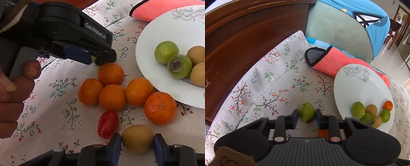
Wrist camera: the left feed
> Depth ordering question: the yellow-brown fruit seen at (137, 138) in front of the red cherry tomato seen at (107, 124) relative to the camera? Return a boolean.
True
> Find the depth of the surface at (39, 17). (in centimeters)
Maybe 13.0 cm.
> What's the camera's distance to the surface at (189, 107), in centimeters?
Roughly 17.0 cm from the viewpoint.
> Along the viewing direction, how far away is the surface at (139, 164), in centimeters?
Around 15.2 cm.
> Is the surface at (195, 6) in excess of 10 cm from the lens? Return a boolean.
True
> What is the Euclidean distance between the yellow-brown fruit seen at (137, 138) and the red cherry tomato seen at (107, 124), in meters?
Roughly 0.052 m in a straight line.
